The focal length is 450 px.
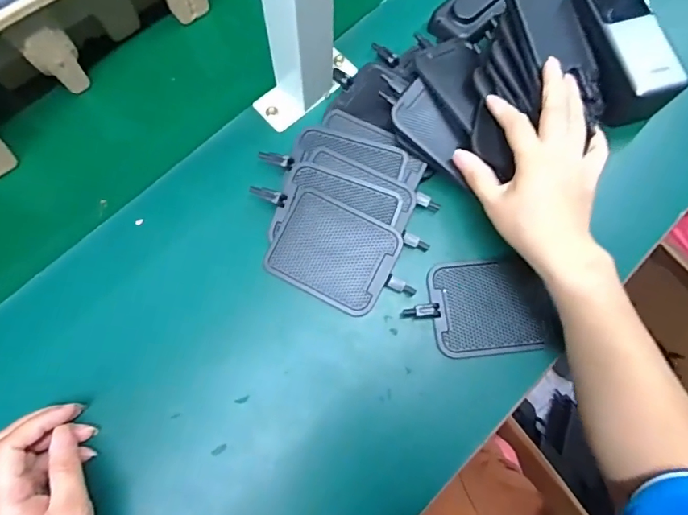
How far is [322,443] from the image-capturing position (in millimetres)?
346

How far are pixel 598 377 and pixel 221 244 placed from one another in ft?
1.020

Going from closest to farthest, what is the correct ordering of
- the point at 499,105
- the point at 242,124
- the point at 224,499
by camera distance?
the point at 224,499
the point at 499,105
the point at 242,124

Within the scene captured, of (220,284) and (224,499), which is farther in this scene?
(220,284)

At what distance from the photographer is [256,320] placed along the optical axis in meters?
0.375

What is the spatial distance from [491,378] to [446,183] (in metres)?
0.169

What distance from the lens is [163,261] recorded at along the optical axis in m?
0.384

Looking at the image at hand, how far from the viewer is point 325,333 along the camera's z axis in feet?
1.215

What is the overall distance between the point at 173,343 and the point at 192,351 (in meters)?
0.018

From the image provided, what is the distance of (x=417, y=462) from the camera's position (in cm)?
34.0

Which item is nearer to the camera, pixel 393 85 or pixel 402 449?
pixel 402 449

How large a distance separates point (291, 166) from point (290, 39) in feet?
0.325

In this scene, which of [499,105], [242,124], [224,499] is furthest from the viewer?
[242,124]

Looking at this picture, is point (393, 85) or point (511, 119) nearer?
point (511, 119)

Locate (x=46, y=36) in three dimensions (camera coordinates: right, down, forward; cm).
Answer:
(-23.3, -17.3, 35.3)

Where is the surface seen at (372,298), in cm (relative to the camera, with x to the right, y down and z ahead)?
(2.3, 3.3, 36.9)

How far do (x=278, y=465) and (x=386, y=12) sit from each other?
0.433 metres

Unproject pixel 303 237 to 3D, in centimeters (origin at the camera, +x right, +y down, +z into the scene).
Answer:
(-3.4, -1.7, 38.0)

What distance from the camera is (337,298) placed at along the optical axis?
0.373 m

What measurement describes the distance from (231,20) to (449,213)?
11.72 inches

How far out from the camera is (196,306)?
0.377 metres

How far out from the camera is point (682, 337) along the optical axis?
0.938 meters

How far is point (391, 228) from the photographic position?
0.374m
